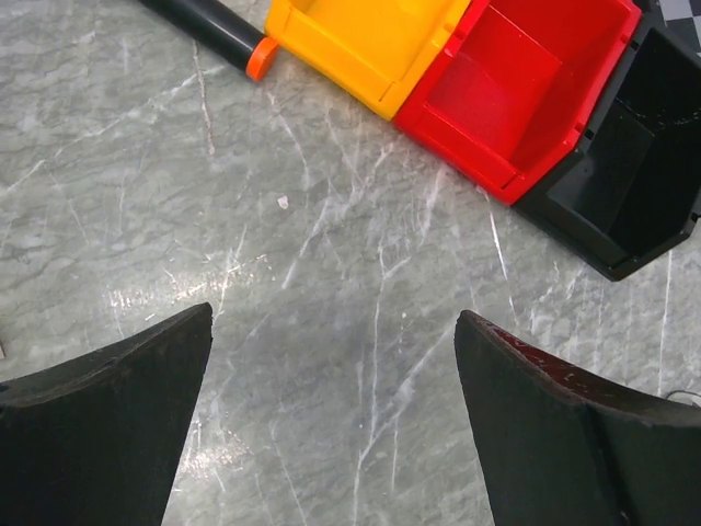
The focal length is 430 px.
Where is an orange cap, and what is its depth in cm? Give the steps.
Position in the image: (264, 55)
Edges: (251, 76), (273, 40)
Size in pixels = sqrt((273 - 251)^2 + (76 - 40)^2) = 42 px
Real size ≈ 3.2 cm
Distance = focal length * real size / size in pixels = 430 * 3.2 / 42 = 32.8 cm
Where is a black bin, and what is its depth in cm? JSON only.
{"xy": [621, 202], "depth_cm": 40.4}
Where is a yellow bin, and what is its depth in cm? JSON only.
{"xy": [374, 46], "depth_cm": 36.9}
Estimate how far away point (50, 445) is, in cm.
7.0
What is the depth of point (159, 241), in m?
0.32
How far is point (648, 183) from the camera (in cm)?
38.9
